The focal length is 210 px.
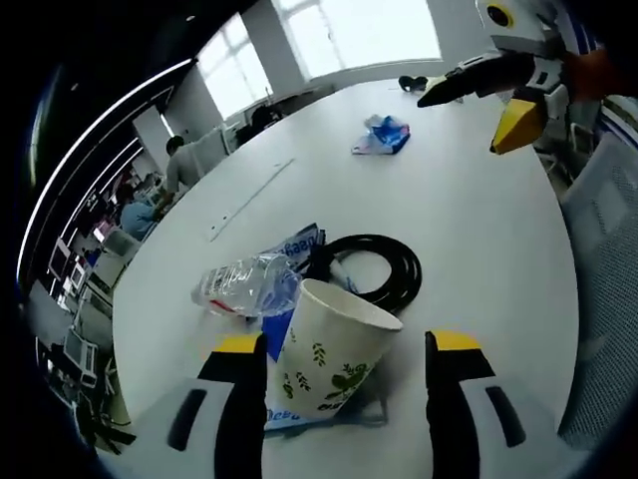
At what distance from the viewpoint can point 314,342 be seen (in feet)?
0.322

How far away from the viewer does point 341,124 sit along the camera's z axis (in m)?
0.609

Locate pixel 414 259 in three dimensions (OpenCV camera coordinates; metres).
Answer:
(0.076, 0.014, 0.208)

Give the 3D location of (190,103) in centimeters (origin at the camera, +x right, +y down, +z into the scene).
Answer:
(-352.8, -337.5, 316.8)

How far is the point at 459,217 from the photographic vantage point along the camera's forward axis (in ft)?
0.754

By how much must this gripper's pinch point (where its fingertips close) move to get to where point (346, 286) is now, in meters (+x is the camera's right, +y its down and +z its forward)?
(0.009, -0.010, 0.085)

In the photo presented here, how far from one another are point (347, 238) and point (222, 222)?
12.31 inches

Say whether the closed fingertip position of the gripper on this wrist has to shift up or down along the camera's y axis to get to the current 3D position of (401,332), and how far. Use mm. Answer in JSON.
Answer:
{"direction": "down", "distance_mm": 25}

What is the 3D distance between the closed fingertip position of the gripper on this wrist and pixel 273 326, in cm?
9.6

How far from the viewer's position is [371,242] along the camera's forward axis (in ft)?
0.773

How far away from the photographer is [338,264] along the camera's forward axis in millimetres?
227

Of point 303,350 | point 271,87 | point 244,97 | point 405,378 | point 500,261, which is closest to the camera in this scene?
point 303,350

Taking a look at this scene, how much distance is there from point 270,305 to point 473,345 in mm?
168

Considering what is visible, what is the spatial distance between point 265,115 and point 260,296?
263.3 cm

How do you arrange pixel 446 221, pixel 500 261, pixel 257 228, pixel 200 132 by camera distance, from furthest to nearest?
1. pixel 200 132
2. pixel 257 228
3. pixel 446 221
4. pixel 500 261

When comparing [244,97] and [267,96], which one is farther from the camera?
[244,97]

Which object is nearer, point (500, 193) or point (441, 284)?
point (441, 284)

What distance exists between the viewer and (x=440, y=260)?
0.662 ft

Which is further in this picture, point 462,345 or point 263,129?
point 263,129

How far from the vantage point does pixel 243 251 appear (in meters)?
0.311

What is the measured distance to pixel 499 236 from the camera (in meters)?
0.193

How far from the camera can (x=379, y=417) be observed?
4.82 inches

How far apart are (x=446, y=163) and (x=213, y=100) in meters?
4.796

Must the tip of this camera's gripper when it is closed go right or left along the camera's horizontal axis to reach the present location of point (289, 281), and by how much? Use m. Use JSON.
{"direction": "left", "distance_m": 0.046}

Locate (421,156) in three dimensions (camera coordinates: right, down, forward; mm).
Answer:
(150, -166, 345)

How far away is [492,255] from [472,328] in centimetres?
8.5

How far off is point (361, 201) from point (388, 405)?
0.258 metres
